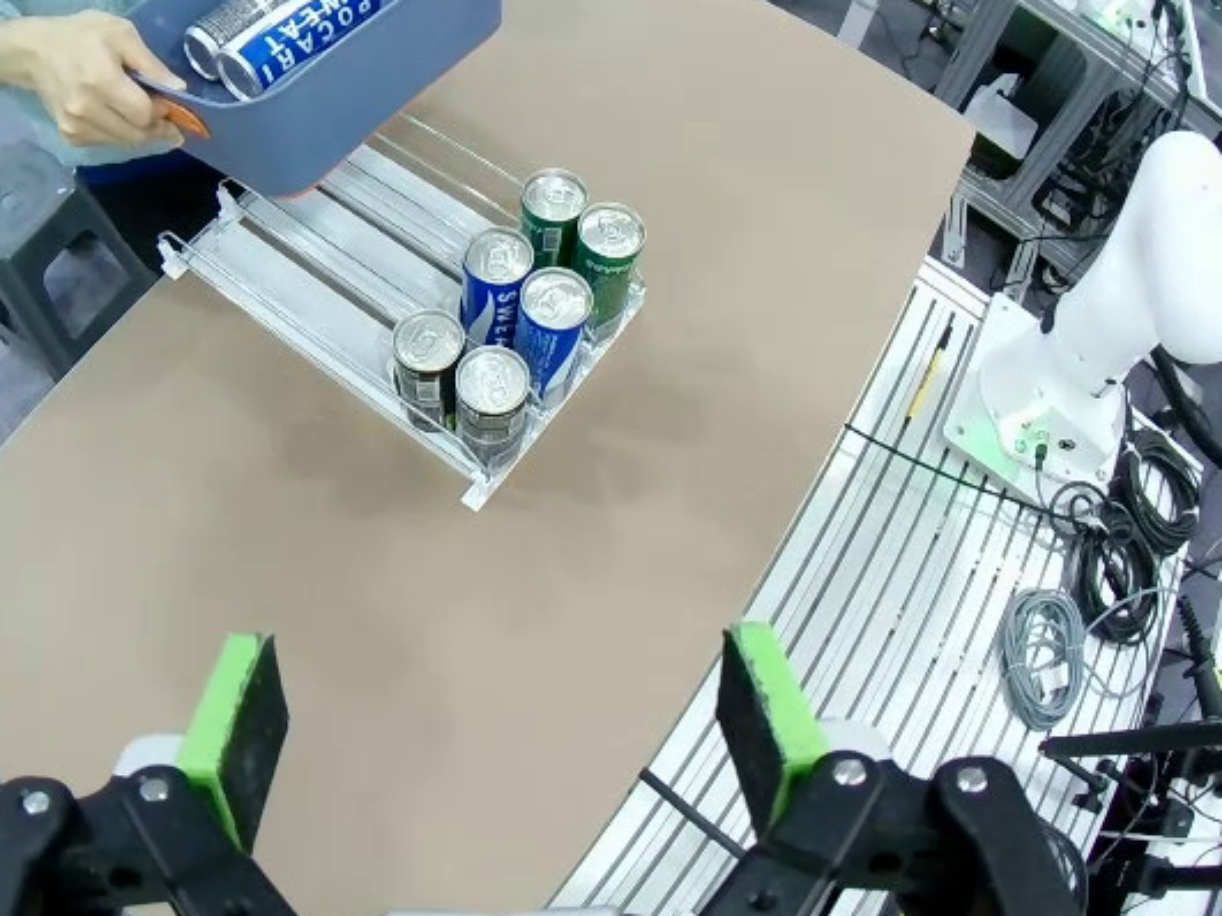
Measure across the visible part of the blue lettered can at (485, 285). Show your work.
Physical size ≈ 4.0 cm
Edge pixels: (465, 284), (520, 289)
Size in pixels = √((520 - 465)² + (289 - 284)²) = 55 px
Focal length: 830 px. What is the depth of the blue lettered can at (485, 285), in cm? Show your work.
Depth = focal length × physical size / size in pixels = 830 × 4.0 / 55 = 60.4 cm
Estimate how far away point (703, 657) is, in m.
0.616
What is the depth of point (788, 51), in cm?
92.8
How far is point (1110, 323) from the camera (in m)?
0.659
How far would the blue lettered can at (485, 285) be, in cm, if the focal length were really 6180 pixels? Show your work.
Depth = focal length × physical size / size in pixels = 6180 × 4.0 / 55 = 449.5 cm
